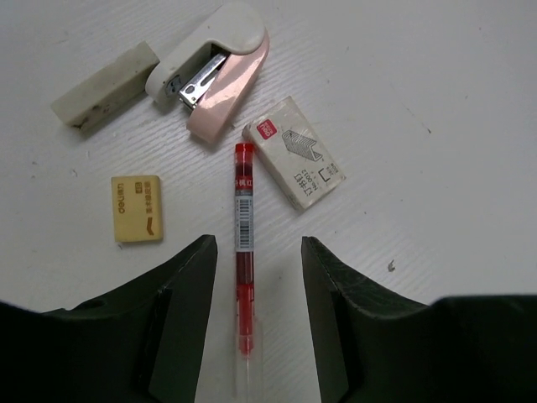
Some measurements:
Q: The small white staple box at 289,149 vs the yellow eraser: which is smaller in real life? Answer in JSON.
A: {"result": "yellow eraser"}
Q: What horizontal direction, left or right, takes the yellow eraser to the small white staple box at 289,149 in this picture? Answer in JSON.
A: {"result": "right"}
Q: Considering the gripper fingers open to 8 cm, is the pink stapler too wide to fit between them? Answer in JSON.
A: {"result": false}
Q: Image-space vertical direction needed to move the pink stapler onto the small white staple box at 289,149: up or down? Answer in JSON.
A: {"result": "down"}
